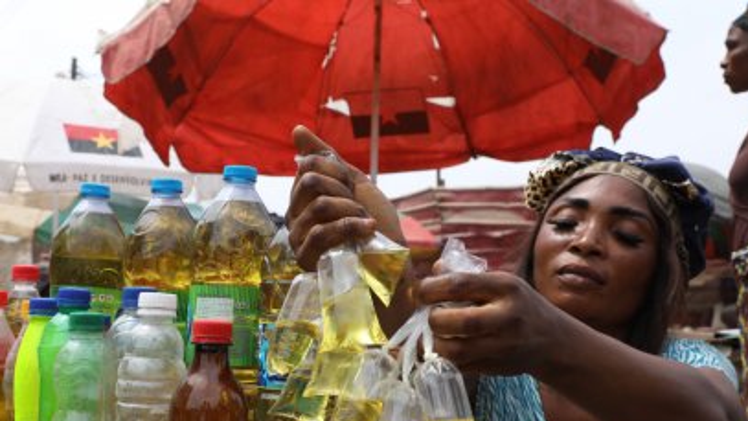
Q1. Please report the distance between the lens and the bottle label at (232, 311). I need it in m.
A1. 1.253 m

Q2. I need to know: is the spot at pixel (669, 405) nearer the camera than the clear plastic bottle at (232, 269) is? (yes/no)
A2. yes

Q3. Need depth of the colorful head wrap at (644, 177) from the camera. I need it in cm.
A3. 140.1 cm

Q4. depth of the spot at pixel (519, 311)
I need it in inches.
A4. 40.0 in

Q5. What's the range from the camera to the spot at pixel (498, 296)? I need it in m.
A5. 1.017 m

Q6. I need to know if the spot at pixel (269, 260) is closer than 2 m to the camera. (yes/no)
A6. yes

